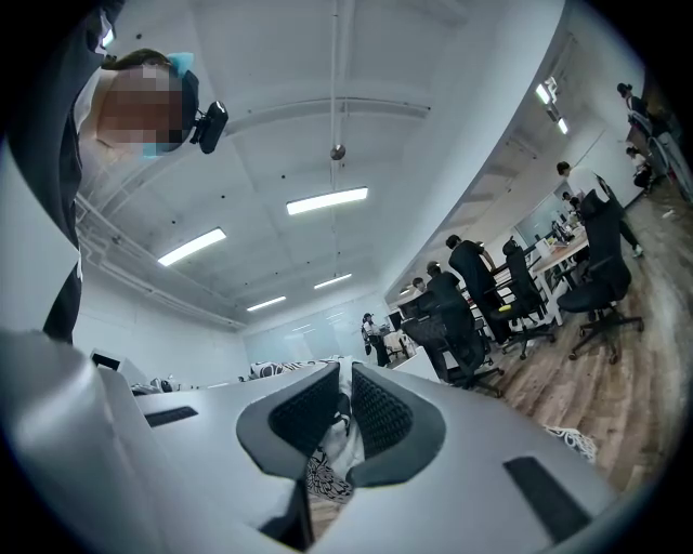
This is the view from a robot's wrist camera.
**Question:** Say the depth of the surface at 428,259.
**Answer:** 19.7 ft

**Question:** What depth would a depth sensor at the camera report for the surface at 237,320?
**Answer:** 16.5 ft

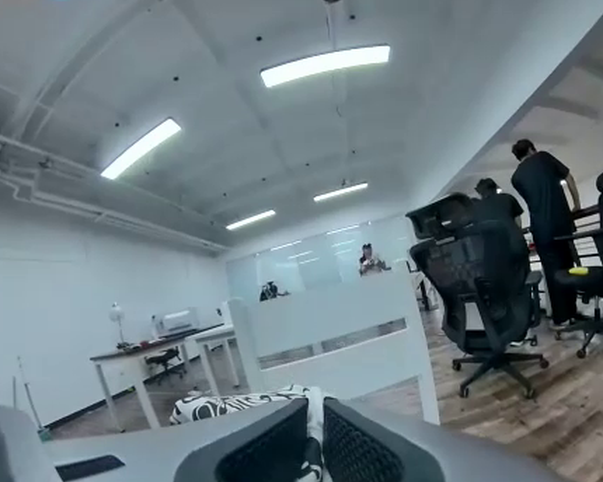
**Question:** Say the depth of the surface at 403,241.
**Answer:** 16.9 ft

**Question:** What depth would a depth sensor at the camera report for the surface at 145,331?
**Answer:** 9.9 ft

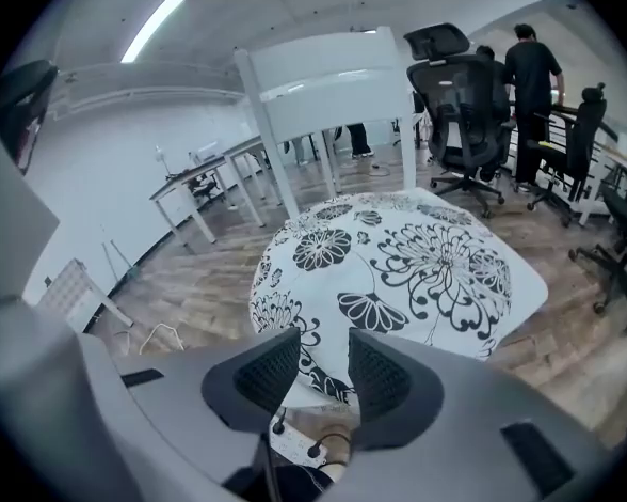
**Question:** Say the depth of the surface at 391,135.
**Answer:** 12.4 ft

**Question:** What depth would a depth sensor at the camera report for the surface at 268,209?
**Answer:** 6.2 ft

